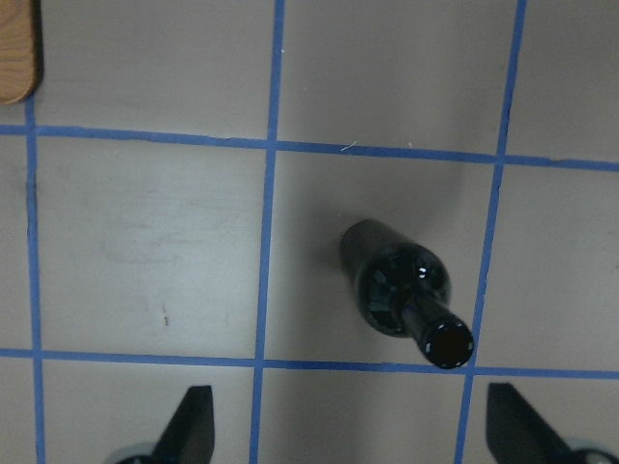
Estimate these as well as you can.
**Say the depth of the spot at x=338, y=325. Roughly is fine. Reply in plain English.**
From where the picture was taken, the spot at x=338, y=325 is about 495 millimeters away.

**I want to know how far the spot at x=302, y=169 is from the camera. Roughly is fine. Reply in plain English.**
From where the picture was taken, the spot at x=302, y=169 is about 464 millimeters away.

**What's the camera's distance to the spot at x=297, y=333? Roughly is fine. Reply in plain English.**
From the look of it, the spot at x=297, y=333 is 494 millimeters from the camera.

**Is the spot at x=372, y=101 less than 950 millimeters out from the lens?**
yes

